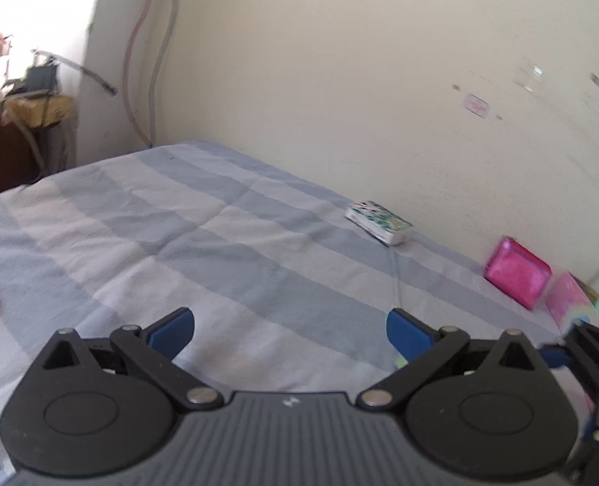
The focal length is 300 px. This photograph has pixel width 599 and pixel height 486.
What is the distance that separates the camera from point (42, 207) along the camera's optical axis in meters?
0.194

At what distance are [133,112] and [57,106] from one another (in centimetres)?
18.4

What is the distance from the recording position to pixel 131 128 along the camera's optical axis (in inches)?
18.88

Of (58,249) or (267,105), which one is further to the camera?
(267,105)

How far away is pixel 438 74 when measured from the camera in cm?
32.6

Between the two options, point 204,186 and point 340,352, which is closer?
point 340,352

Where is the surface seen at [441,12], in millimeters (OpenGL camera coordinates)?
(199, 316, -280)

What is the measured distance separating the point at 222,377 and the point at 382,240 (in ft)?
0.817

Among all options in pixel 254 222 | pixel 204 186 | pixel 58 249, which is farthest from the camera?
pixel 204 186

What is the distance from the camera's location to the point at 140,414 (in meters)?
0.050

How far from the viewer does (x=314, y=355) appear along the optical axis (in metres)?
0.174

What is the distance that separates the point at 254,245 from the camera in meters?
0.253

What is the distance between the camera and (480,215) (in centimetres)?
39.2

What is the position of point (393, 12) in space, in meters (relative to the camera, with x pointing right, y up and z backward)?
(0.133, 0.318, -0.302)

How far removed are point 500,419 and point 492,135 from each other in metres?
0.419

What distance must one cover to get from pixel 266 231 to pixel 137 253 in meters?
0.123

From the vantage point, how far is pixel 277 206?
1.090 feet

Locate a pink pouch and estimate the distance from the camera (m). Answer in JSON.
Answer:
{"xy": [516, 276], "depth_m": 0.336}
